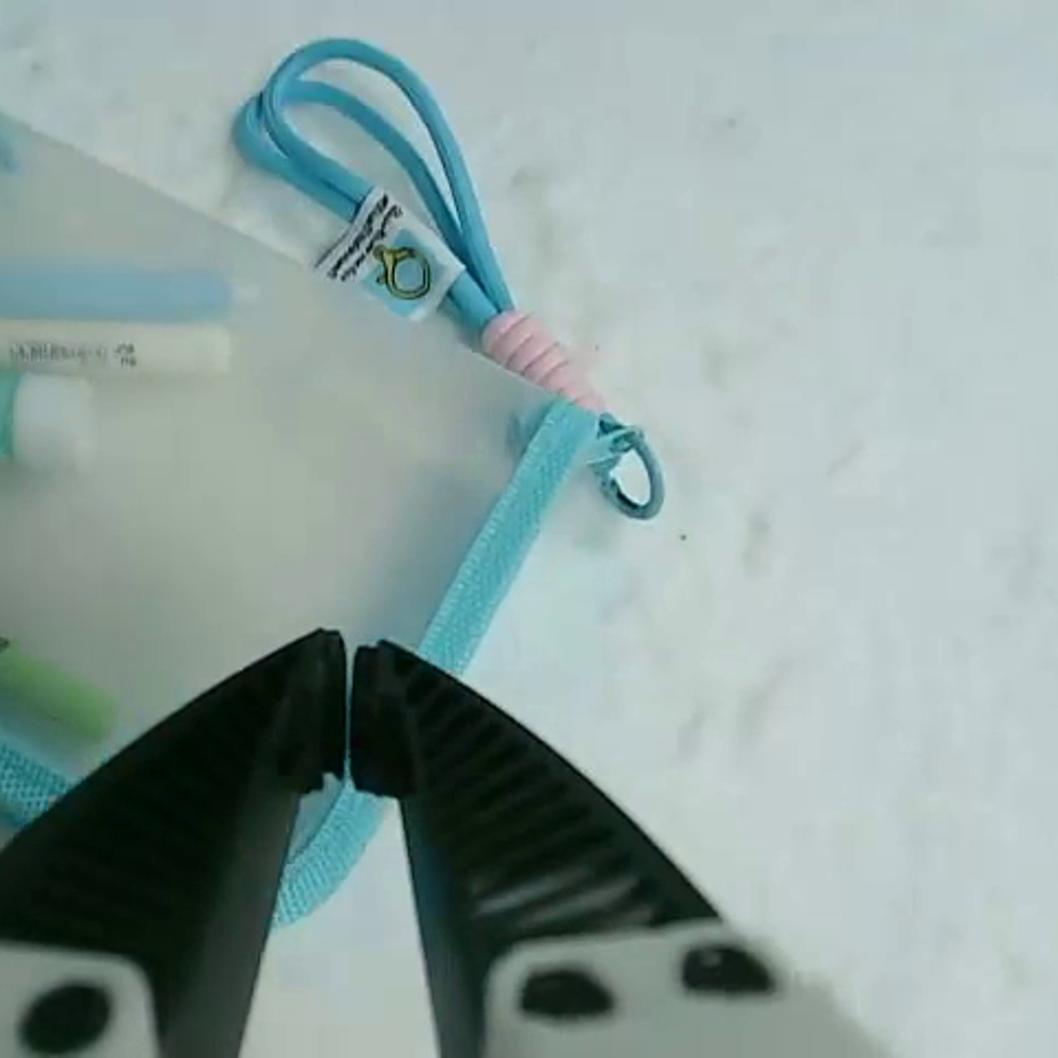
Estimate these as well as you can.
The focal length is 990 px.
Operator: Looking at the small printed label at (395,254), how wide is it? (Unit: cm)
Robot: 2.9 cm.
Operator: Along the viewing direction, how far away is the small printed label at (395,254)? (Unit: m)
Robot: 0.246 m.
